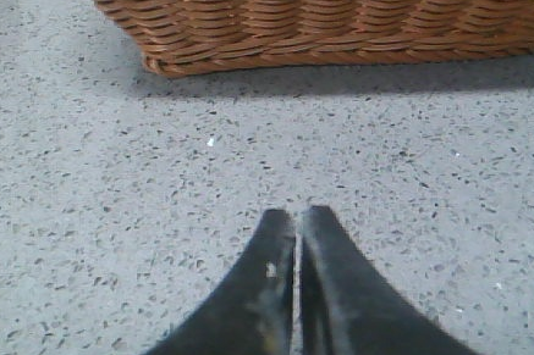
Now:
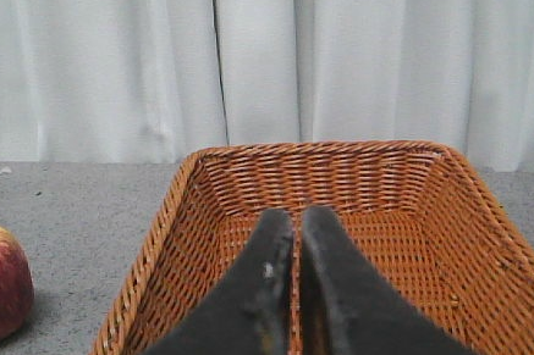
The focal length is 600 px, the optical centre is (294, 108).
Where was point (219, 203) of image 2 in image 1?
out of view
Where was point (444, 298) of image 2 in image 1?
out of view
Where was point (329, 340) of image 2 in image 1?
on the gripper
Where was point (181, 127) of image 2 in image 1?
out of view
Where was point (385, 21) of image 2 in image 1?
out of view
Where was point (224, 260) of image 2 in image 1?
out of view
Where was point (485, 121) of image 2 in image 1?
out of view
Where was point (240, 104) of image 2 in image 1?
out of view
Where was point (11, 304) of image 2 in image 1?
out of view
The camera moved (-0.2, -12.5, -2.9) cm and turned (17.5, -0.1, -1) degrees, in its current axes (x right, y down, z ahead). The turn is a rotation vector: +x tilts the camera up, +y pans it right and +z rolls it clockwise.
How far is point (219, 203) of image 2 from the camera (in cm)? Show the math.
Same point in image 1: out of view, so can't triangulate
Estimated depth ≈ 53.0 cm
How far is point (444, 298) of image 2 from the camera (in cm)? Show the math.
Same point in image 1: out of view, so can't triangulate
Estimated depth ≈ 41.6 cm
